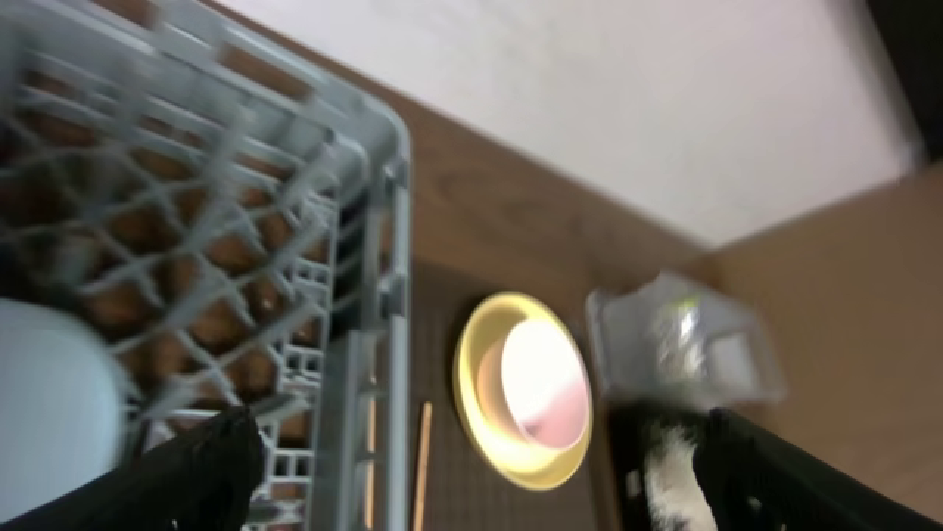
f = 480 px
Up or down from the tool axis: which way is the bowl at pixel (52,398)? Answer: It's down.
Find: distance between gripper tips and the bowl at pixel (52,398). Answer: Close to 6.9 inches.
